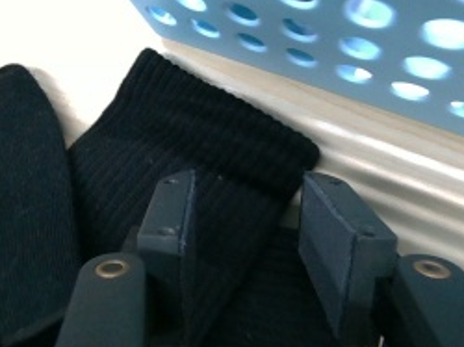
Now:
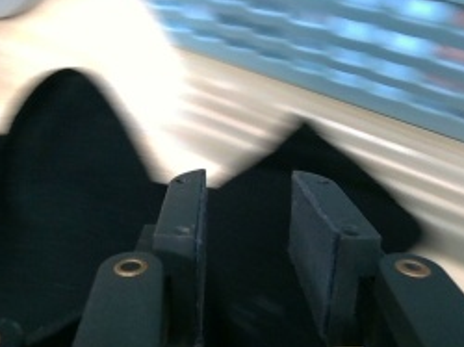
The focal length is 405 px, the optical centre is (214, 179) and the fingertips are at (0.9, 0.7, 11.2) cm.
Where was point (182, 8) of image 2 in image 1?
out of view
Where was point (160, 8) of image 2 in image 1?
out of view
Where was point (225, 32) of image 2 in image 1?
[213, 18]
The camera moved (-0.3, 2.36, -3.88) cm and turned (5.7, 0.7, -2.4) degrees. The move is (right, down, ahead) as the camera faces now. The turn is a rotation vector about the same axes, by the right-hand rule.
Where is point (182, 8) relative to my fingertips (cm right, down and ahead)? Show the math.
In image 1: out of view, so can't triangulate
Depth by eye: about 15.6 cm
Right of the camera = (x - centre x) * depth / focal length = (182 - 214) * 15.6 / 405 = -1.2 cm
Down from the camera = (y - centre y) * depth / focal length = (8 - 179) * 15.6 / 405 = -6.6 cm
From the fingertips = (right, down, depth) - fingertips = (-1.2, -6.6, 15.6) - (0.9, 0.7, 11.2) = (-2.1, -7.3, 4.4) cm
Would closing now pinch that exact spot? no
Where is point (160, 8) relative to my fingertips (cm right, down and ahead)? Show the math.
In image 1: out of view, so can't triangulate
Depth by eye: about 16.4 cm
Right of the camera = (x - centre x) * depth / focal length = (160 - 214) * 16.4 / 405 = -2.2 cm
Down from the camera = (y - centre y) * depth / focal length = (8 - 179) * 16.4 / 405 = -6.9 cm
From the fingertips = (right, down, depth) - fingertips = (-2.2, -6.9, 16.4) - (0.9, 0.7, 11.2) = (-3.1, -7.6, 5.2) cm
Would closing now pinch that exact spot? no
